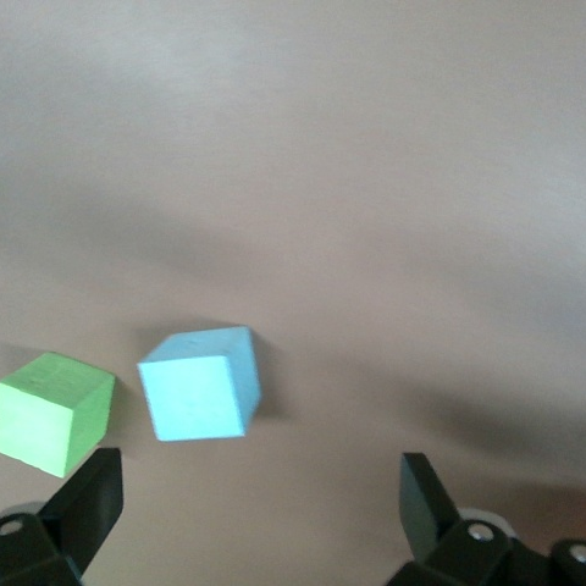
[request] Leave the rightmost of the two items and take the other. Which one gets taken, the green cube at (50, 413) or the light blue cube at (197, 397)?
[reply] The green cube
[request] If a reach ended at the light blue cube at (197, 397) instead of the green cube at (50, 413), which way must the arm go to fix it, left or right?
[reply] Left
